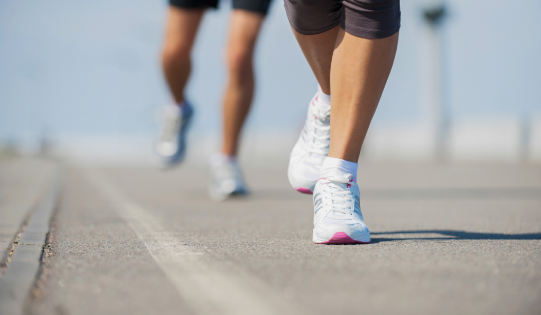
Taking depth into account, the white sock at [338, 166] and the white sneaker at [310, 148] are 0.6 ft apart.
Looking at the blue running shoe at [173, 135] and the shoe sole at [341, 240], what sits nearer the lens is the shoe sole.
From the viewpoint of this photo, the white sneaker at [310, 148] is 5.2 ft away.
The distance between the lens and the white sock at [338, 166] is 4.5 ft.
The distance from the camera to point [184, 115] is 7.9 ft.
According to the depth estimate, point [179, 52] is 7.6 ft from the camera.
